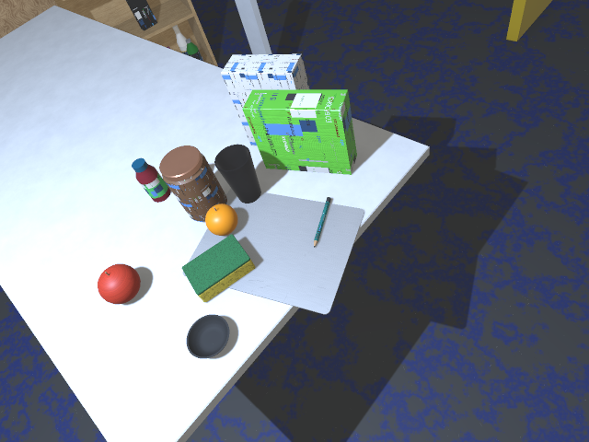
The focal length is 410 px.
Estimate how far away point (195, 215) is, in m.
0.848
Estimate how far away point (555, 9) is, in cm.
207.5
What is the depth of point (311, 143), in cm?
81.3
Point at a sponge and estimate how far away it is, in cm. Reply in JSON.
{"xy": [218, 268], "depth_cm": 74.4}
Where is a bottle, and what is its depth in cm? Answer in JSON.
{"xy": [151, 180], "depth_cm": 88.6}
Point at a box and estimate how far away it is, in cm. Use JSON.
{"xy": [303, 129], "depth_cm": 78.8}
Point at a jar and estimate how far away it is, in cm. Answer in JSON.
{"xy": [191, 181], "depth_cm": 77.0}
